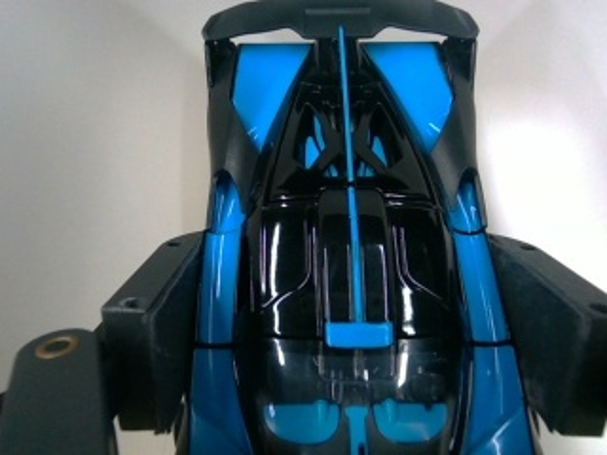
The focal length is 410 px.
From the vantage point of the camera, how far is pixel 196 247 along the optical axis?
0.089m

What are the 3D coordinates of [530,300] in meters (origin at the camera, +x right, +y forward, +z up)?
(0.042, 0.077, -0.014)

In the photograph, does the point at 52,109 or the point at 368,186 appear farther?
the point at 52,109

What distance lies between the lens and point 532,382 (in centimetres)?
7.7

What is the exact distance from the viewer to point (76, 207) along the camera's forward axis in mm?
217

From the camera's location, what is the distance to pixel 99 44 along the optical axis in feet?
0.785

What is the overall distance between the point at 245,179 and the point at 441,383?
5.8cm

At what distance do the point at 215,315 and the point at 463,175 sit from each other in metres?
0.062

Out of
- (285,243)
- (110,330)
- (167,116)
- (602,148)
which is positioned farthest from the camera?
(167,116)

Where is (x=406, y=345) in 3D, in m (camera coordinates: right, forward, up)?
(0.020, 0.081, -0.023)

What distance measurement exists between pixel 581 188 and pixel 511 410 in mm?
150

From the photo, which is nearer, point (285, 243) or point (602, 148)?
point (285, 243)

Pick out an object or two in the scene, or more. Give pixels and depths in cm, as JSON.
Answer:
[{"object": "car", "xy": [348, 256], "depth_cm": 8.4}]

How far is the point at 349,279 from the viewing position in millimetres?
82

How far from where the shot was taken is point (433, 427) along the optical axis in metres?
0.077

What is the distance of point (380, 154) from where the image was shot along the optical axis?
94mm

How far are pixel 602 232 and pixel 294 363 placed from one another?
0.169 m

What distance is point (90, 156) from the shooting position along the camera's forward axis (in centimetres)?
22.3
